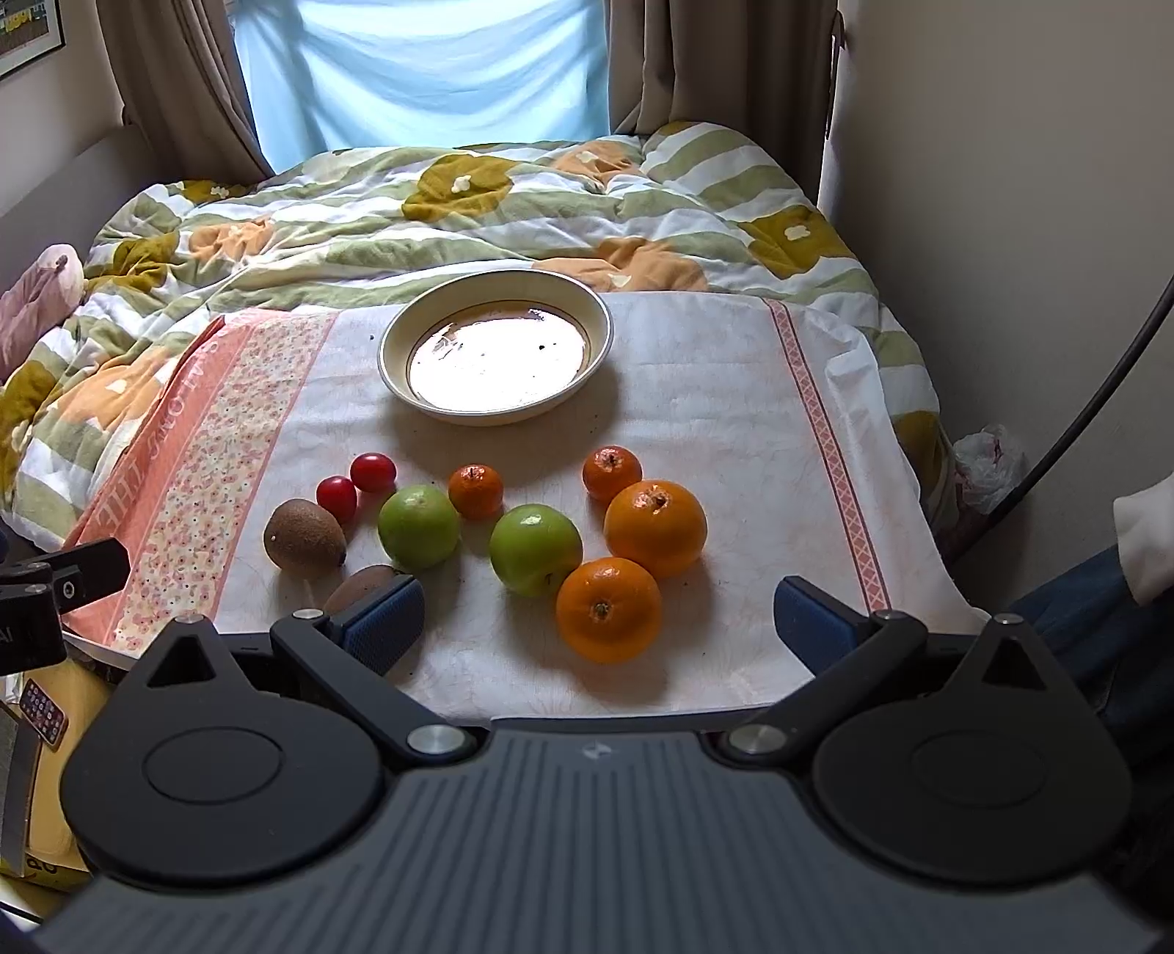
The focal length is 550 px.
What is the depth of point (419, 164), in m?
1.109
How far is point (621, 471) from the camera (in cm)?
35.1
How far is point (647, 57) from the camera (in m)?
1.043
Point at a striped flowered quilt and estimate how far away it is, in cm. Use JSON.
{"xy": [690, 207], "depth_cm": 92.9}
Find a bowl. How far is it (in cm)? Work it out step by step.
Position in the image: (486, 349)
Edges: (378, 361), (612, 335)
Apparent size = sqrt((612 - 378)^2 + (361 - 335)^2) = 235 px
Actual size: about 19.4 cm
Distance = focal length * actual size / apparent size = 550 * 19.4 / 235 = 45.4 cm
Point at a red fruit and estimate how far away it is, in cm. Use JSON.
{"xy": [336, 492], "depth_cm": 34.8}
